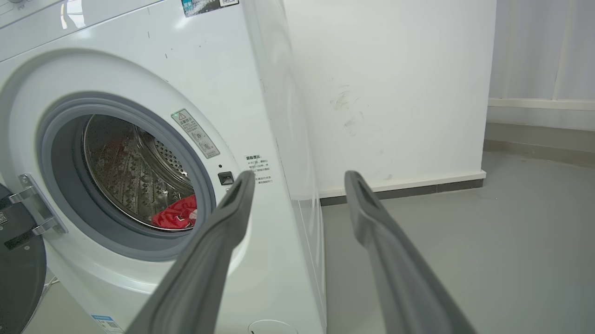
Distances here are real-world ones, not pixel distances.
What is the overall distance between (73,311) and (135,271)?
620 millimetres

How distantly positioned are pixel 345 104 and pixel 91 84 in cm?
75.1

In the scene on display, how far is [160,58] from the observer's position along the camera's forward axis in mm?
283

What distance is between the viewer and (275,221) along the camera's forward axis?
37.1cm

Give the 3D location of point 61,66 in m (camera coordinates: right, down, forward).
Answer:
(-0.342, -0.142, 0.315)

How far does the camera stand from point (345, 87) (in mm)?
859

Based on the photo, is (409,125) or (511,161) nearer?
(409,125)

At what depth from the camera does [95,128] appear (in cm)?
48.3

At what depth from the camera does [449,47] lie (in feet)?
2.52

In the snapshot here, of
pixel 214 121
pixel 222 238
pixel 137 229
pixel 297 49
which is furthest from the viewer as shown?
pixel 297 49

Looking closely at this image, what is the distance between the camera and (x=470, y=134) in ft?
2.87

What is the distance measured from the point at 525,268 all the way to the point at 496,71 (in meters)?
1.08

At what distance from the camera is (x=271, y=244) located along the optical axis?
394 millimetres

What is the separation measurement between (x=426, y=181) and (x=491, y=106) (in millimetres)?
778

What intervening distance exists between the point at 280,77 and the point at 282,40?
0.13 meters

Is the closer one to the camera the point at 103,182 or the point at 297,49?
the point at 103,182

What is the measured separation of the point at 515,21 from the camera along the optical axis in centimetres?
106.9

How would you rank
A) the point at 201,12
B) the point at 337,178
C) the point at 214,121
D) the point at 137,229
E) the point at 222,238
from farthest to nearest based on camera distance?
1. the point at 337,178
2. the point at 137,229
3. the point at 214,121
4. the point at 201,12
5. the point at 222,238

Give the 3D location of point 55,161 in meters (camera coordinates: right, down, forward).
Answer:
(-0.446, -0.005, 0.403)

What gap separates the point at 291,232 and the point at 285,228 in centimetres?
1.3

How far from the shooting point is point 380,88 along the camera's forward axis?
2.781 feet

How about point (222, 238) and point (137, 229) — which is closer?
point (222, 238)

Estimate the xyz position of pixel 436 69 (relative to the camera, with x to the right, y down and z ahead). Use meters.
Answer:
(0.496, -0.337, 0.799)
